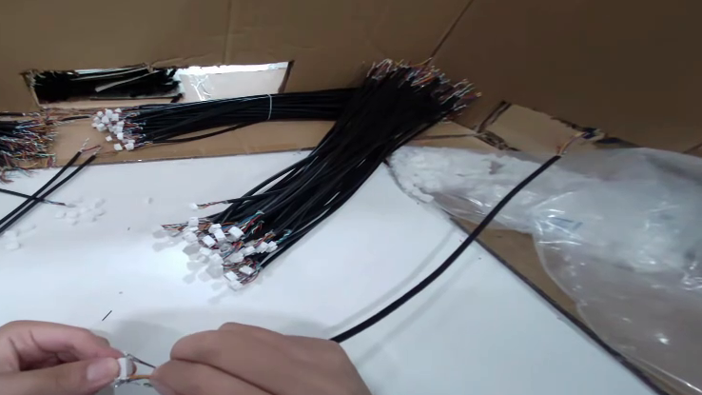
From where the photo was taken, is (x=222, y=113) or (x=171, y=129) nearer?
(x=171, y=129)

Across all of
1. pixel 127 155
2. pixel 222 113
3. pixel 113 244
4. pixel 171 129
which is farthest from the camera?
pixel 222 113

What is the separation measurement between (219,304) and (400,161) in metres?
0.34

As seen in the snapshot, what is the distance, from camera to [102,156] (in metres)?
0.31

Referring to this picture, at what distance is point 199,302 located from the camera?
217 mm

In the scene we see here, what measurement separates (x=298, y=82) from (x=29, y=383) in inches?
23.49

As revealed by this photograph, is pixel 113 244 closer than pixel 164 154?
Yes

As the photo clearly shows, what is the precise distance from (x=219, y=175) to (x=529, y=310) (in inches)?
12.66

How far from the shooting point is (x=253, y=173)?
1.259ft

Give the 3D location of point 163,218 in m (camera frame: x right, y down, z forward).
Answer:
(-0.176, 0.025, 0.273)

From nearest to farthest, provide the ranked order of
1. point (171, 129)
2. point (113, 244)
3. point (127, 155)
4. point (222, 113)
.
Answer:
point (113, 244) < point (127, 155) < point (171, 129) < point (222, 113)

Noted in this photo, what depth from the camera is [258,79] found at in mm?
644

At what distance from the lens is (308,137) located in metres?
0.49

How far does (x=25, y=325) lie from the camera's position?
98 millimetres

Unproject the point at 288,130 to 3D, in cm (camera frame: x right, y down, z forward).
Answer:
(-8.5, -13.5, 48.8)

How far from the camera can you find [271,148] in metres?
0.44

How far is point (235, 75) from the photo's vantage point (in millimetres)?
631

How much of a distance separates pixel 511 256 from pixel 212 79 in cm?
59.1

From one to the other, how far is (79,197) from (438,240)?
0.38 meters

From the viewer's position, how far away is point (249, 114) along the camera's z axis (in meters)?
0.46

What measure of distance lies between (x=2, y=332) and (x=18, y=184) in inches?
10.28

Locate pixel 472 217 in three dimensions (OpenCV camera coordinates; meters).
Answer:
(0.105, 0.028, 0.396)
